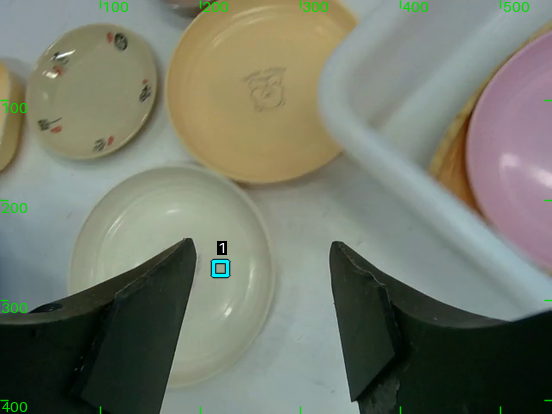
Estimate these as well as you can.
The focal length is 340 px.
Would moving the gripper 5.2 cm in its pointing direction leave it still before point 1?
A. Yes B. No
A
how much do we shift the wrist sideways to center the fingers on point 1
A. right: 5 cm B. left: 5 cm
B
